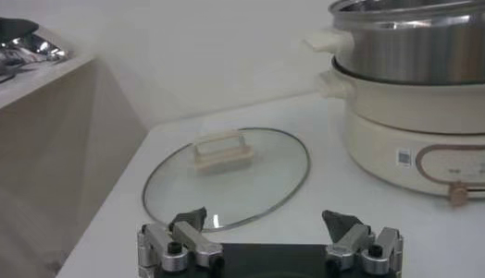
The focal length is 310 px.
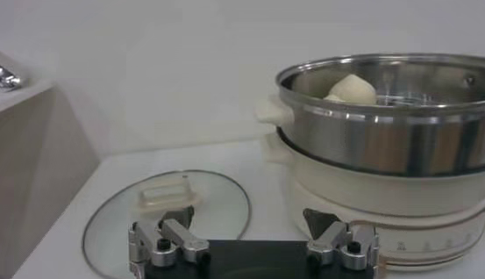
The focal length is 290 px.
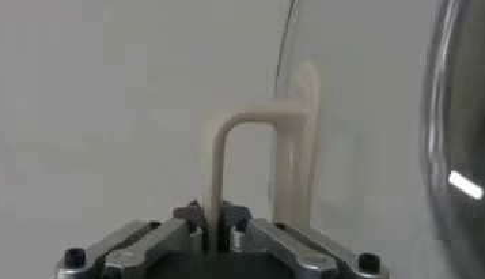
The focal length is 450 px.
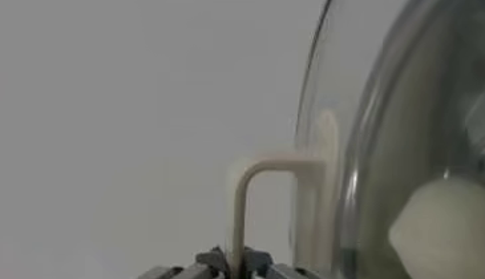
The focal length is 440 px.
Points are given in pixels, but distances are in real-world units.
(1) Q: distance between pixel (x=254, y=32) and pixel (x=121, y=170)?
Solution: Approx. 20.5 cm.
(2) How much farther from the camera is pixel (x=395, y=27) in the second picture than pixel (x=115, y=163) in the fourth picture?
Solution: 17.0 cm.
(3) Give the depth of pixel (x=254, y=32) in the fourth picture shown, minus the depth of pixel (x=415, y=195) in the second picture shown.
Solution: 15.4 cm.
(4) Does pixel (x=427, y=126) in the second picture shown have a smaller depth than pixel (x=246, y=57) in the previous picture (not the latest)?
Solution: Yes.
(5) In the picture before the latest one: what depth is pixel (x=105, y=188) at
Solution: Approx. 56.0 cm.
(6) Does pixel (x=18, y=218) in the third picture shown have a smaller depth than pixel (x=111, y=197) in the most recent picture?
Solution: No.
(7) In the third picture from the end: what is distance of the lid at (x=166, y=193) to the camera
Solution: Approx. 49.4 cm.
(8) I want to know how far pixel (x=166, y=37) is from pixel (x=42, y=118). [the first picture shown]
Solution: Approx. 39.0 cm.
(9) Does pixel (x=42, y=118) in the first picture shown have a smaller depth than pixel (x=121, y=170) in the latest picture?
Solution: No.
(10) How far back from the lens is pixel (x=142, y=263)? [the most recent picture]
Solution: Approx. 50.0 cm.
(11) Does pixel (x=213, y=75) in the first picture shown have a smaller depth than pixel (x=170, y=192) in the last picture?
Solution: No.
